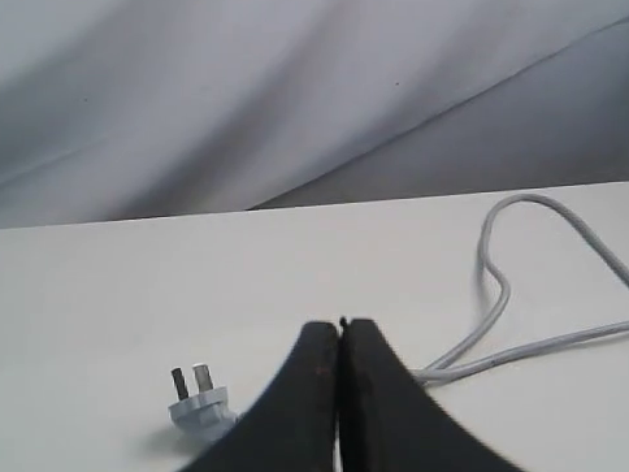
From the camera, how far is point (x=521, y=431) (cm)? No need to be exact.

approx. 39 cm

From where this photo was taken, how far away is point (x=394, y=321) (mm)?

approx. 503 mm

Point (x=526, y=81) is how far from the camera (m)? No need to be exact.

approx. 0.95 m

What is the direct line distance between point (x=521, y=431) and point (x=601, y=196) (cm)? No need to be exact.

approx. 39 cm

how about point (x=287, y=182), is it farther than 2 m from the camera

no

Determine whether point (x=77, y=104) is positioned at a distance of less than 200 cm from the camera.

yes

